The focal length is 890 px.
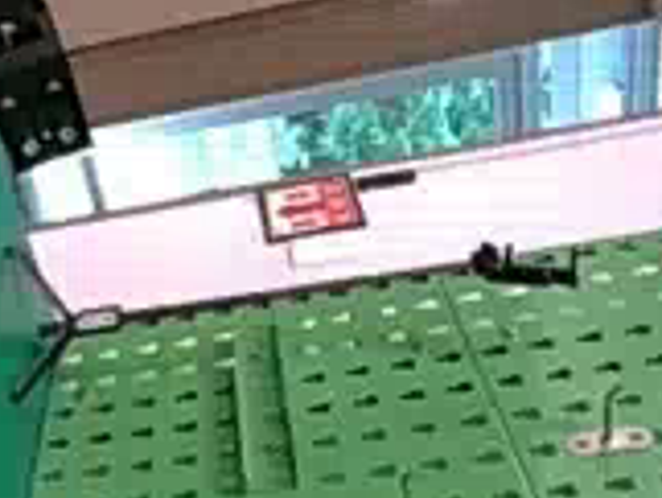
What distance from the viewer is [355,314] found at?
1.136m

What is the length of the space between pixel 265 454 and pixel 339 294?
11.49 inches

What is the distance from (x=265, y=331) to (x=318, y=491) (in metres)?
0.262

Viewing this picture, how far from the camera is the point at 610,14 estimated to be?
8.598 feet

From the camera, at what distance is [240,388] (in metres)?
1.026

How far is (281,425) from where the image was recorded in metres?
0.987

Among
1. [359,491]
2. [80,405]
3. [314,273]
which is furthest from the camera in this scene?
[314,273]

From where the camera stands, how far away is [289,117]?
126.19 inches

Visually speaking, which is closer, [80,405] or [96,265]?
[80,405]

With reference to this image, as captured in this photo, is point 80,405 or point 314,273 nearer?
point 80,405

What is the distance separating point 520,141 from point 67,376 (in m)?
0.902

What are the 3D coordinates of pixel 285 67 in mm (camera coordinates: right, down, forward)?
(-136, -519, 2569)

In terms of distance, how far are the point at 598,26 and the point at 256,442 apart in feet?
6.644

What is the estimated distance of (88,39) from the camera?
240.9 cm

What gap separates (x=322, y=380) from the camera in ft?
3.417

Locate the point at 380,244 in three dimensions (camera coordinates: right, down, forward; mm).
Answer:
(67, -7, 1420)

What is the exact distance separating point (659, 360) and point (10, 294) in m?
0.701

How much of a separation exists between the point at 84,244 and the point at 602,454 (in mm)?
1015

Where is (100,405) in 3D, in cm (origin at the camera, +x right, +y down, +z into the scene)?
(-27.4, 18.8, 103.8)

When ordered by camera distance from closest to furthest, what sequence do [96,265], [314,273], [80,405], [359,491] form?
[359,491], [80,405], [314,273], [96,265]

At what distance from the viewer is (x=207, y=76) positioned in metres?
2.546

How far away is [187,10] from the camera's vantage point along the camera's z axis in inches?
95.44

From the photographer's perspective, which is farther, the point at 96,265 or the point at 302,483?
the point at 96,265
